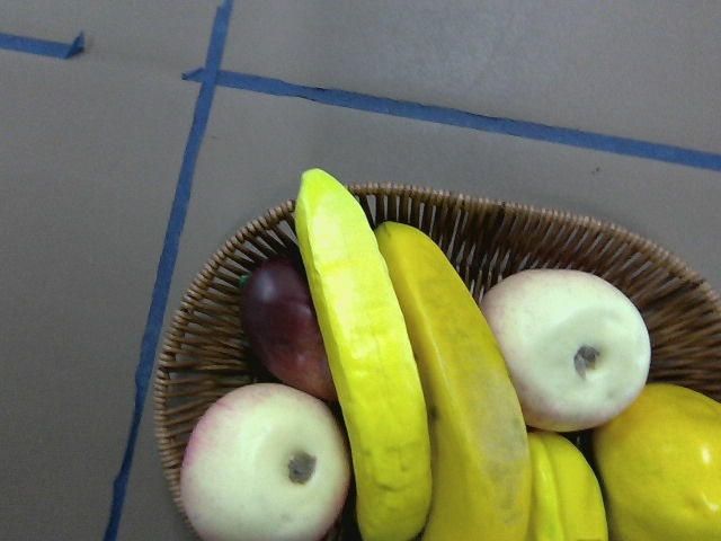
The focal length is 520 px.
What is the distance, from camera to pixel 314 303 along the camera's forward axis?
0.237m

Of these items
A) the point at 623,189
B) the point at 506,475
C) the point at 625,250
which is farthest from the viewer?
the point at 623,189

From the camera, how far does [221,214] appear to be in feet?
1.051

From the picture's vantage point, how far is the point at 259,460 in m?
0.227

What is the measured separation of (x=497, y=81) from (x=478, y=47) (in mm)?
24

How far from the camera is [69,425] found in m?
0.320

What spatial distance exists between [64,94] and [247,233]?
16.8 cm

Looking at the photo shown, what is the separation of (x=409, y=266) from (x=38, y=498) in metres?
0.273

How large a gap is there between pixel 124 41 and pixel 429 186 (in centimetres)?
21.4

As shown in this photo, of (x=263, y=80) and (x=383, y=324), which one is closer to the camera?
(x=383, y=324)

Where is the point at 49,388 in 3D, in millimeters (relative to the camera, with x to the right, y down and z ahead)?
(-194, 74, 322)

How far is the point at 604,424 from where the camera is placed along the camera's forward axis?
9.97 inches

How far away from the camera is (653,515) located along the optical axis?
0.744ft

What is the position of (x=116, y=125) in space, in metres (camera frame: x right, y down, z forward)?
(-0.154, -0.090, 0.327)

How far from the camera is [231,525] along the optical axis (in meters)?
0.224

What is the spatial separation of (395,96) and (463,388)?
0.186 meters

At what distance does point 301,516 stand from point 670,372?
0.693 ft

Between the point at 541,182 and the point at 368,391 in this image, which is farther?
the point at 541,182

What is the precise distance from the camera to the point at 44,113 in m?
0.330

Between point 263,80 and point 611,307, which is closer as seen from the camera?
point 611,307

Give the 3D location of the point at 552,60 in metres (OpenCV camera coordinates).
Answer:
(0.115, -0.126, 0.314)

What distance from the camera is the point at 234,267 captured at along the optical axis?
280 mm

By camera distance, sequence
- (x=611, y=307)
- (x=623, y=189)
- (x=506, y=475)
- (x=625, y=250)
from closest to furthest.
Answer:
(x=506, y=475) → (x=611, y=307) → (x=625, y=250) → (x=623, y=189)
